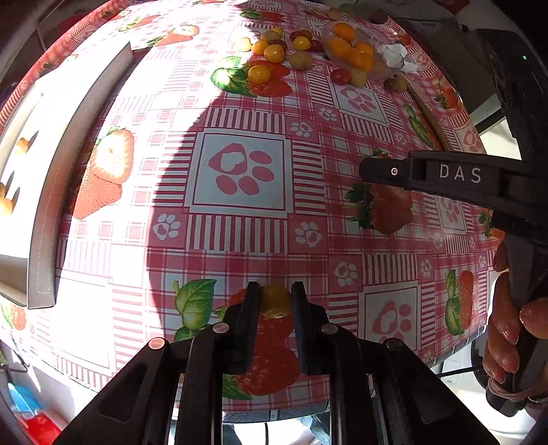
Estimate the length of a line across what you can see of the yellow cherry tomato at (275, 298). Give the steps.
Physical size ≈ 1.9 cm
Opposite edges: (275, 284), (275, 317)
Size in pixels = 317 - 284 = 33 px
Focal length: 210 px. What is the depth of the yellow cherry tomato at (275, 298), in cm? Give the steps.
Depth = focal length * physical size / size in pixels = 210 * 1.9 / 33 = 12.1 cm
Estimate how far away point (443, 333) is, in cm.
15.7
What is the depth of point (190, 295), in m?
0.12
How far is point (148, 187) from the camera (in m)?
0.13
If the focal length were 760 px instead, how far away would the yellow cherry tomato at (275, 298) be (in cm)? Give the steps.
Depth = focal length * physical size / size in pixels = 760 * 1.9 / 33 = 43.8 cm
